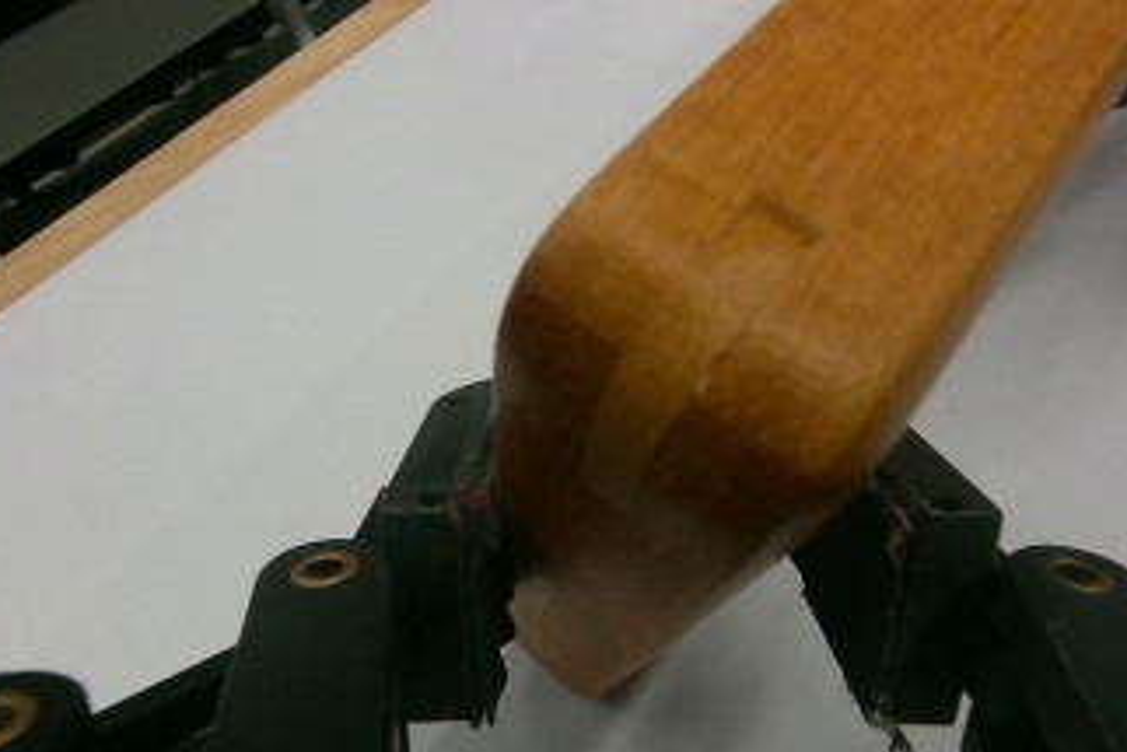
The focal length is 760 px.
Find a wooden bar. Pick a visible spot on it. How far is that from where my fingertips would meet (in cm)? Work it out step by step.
Where the fingertips would meet: at (652, 433), depth ≈ 11.2 cm
Wooden bar: at (750, 299), depth ≈ 5.1 cm
Forward = object depth − fingertip depth = 5.1 − 11.2 = -6.1 cm
Right of the fingertips ≈ 0.1 cm
Down from the fingertips ≈ -1.0 cm
Total distance = √(forward² + right² + down²) = √((-6.1)² + 0.1² + (-1.0)²) = 6.2 cm
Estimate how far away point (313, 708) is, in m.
0.055
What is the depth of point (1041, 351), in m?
0.169
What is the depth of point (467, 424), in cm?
9.2
